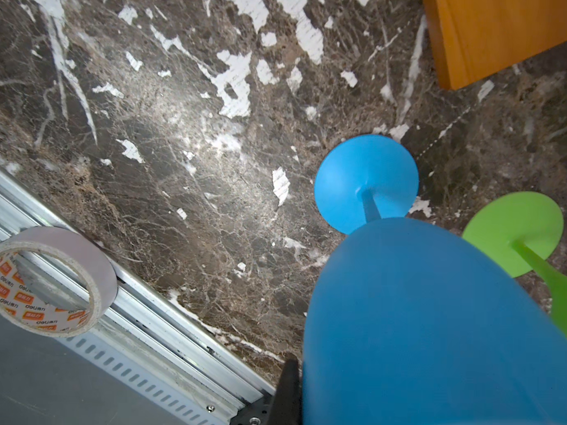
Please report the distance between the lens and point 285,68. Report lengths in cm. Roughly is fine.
18 centimetres
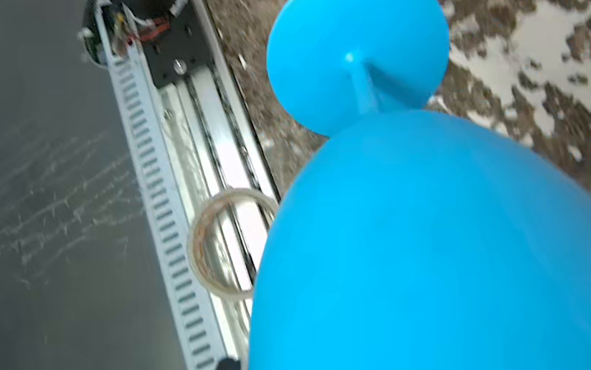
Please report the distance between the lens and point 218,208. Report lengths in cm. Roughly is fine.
46 centimetres
